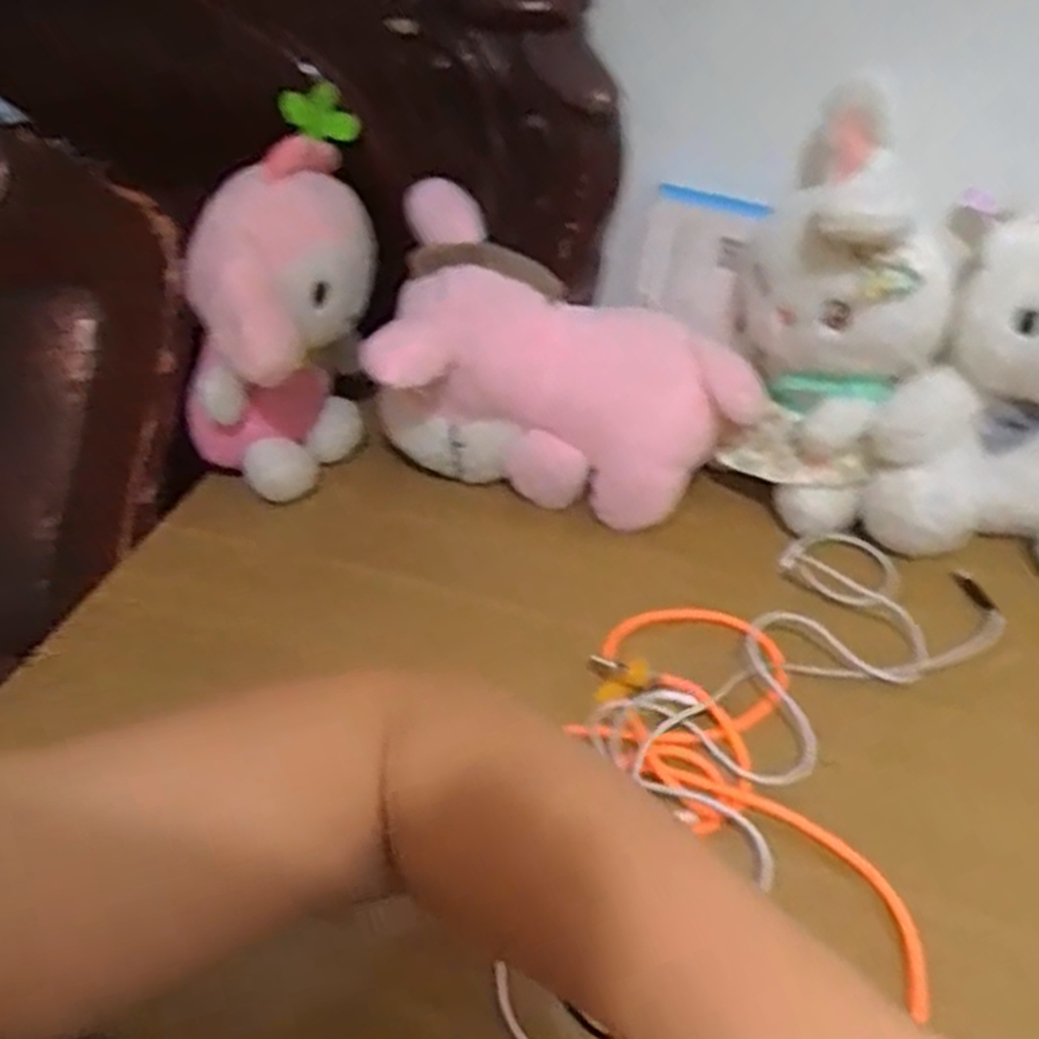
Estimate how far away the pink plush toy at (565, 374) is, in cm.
62.6
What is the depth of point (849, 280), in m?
0.540
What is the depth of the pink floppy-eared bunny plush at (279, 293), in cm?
63.2
